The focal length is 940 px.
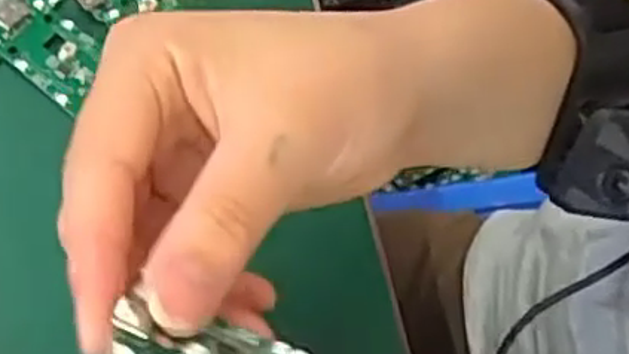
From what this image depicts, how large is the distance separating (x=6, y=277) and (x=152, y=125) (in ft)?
0.416

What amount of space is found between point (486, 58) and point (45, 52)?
17.5 centimetres

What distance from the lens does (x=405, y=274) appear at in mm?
490

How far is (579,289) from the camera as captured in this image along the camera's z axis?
0.400 metres

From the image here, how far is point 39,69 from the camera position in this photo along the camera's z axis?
1.186ft

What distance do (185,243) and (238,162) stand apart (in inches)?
0.93

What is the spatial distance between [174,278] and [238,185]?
0.086 ft

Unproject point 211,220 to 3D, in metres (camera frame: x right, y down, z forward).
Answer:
(-0.023, 0.010, 0.208)

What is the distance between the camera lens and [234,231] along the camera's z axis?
209 mm

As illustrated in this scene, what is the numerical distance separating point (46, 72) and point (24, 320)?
10.3 centimetres

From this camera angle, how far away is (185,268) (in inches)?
8.04

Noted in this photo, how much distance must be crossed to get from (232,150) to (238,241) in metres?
0.024

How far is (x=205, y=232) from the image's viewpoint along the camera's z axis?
0.207 meters

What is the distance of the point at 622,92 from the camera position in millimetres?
335

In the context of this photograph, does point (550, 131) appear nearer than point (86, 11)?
Yes

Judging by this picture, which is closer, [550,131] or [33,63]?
[550,131]

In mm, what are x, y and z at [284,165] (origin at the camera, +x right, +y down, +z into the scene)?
(-7, -3, 220)

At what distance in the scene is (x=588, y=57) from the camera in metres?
0.318

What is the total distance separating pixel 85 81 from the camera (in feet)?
1.192

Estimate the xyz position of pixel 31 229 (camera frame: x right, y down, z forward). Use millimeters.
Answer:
(-101, 19, 330)
